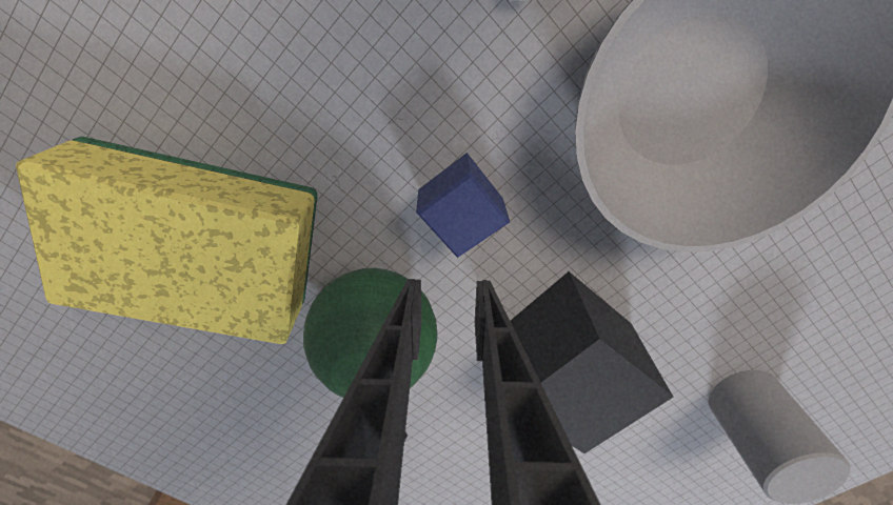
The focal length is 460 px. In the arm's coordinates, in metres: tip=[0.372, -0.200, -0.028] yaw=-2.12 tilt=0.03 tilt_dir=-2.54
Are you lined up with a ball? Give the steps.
Ball: pixel (357, 325)
Where the gripper would land: (445, 211)
Gap right in the picture ~ -0.038 m
Gap up in the picture ~ -0.043 m
Picture right, in the arm's axes = (cos(yaw), sin(yaw)) = (cos(-2.12), sin(-2.12)) = (-0.522, -0.853)
Picture up, in the arm's axes = (-sin(yaw), cos(yaw)) = (0.853, -0.522)
Move = gap right * picture right + gap up * picture up = -0.038 * (-0.522, -0.853) + (-0.043) * (0.853, -0.522) = (-0.017, 0.055) m
Goal = tip + move = (0.372, -0.200) + (-0.017, 0.055) = (0.355, -0.145) m
Distance to move = sqrt((-0.017)**2 + 0.055**2) = 0.058 m
Lined up (within 0.02 m)? 0.058 >= 0.02, so no
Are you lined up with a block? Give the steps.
Block: pixel (461, 206)
Where the gripper would land: (445, 211)
Gap right in the picture ~ 0.007 m
Gap up in the picture ~ 0.002 m
Picture right, in the arm's axes = (cos(yaw), sin(yaw)) = (cos(-2.12), sin(-2.12)) = (-0.522, -0.853)
Picture up, in the arm's axes = (-sin(yaw), cos(yaw)) = (0.853, -0.522)
Move = gap right * picture right + gap up * picture up = 0.007 * (-0.522, -0.853) + 0.002 * (0.853, -0.522) = (-0.002, -0.007) m
Goal = tip + move = (0.372, -0.200) + (-0.002, -0.007) = (0.370, -0.207) m
Distance to move = sqrt((-0.002)**2 + (-0.007)**2) = 0.007 m
Lined up (within 0.02 m)? 0.007 < 0.02, so yes
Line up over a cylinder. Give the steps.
Cylinder: pixel (777, 439)
Where the gripper would land: (445, 211)
Gap right in the picture ~ 0.186 m
Gap up in the picture ~ -0.128 m
Picture right, in the arm's axes = (cos(yaw), sin(yaw)) = (cos(-2.12), sin(-2.12)) = (-0.522, -0.853)
Picture up, in the arm's axes = (-sin(yaw), cos(yaw)) = (0.853, -0.522)
Move = gap right * picture right + gap up * picture up = 0.186 * (-0.522, -0.853) + (-0.128) * (0.853, -0.522) = (-0.206, -0.092) m
Goal = tip + move = (0.372, -0.200) + (-0.206, -0.092) = (0.166, -0.292) m
Distance to move = sqrt((-0.206)**2 + (-0.092)**2) = 0.226 m
Lined up before moving (within 0.02 m)? 0.226 >= 0.02, so no
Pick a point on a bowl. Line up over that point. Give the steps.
Bowl: pixel (731, 114)
Where the gripper would land: (445, 211)
Gap right in the picture ~ 0.130 m
Gap up in the picture ~ 0.039 m
Picture right, in the arm's axes = (cos(yaw), sin(yaw)) = (cos(-2.12), sin(-2.12)) = (-0.522, -0.853)
Picture up, in the arm's axes = (-sin(yaw), cos(yaw)) = (0.853, -0.522)
Move = gap right * picture right + gap up * picture up = 0.130 * (-0.522, -0.853) + 0.039 * (0.853, -0.522) = (-0.035, -0.131) m
Goal = tip + move = (0.372, -0.200) + (-0.035, -0.131) = (0.337, -0.331) m
Distance to move = sqrt((-0.035)**2 + (-0.131)**2) = 0.136 m
Lined up before moving (within 0.02 m)? 0.136 >= 0.02, so no
